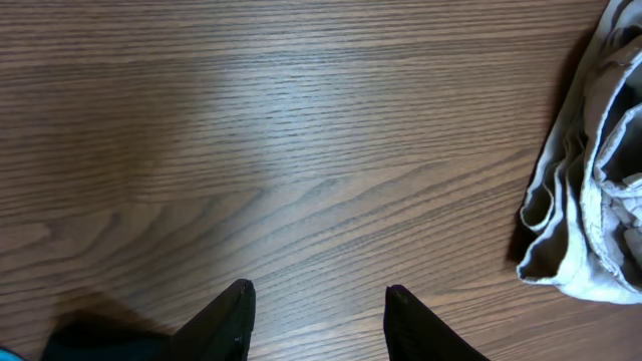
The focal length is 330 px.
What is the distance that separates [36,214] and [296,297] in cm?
18.0

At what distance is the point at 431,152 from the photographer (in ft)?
0.862

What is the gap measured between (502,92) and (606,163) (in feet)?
0.392

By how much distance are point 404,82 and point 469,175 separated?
0.330ft

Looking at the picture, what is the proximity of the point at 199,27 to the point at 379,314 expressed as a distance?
0.848ft

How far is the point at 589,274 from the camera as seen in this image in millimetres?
312

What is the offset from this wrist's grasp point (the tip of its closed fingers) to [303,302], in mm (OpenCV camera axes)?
(-14, 62, 163)

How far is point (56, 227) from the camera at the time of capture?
0.201 meters

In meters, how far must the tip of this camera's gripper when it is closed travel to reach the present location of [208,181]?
0.150

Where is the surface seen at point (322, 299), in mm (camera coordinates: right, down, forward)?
(0, 95, 263)

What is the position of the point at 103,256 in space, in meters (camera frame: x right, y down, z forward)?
(-0.143, 0.049, 0.211)

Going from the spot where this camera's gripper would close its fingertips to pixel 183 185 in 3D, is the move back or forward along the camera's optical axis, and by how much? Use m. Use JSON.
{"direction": "forward", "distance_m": 0.121}

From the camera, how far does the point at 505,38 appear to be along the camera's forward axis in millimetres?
259

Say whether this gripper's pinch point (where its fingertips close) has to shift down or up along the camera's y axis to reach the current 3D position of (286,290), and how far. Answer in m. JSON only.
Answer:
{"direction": "down", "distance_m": 0.051}

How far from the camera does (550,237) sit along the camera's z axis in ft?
0.990

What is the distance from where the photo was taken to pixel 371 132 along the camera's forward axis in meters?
0.245

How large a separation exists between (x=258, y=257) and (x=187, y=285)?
2.09 inches

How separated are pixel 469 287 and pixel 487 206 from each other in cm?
7.9

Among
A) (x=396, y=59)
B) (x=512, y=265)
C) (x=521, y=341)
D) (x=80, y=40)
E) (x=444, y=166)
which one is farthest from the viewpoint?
(x=521, y=341)

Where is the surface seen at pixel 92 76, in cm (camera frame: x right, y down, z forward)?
(-13.5, -6.2, 19.0)

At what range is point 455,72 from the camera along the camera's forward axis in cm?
25.4

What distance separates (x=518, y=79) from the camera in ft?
0.889

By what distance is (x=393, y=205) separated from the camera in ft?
0.863

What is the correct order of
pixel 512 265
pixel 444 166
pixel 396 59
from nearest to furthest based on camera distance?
pixel 396 59 → pixel 444 166 → pixel 512 265

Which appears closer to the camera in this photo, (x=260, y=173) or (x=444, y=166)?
(x=260, y=173)

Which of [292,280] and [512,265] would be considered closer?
[292,280]
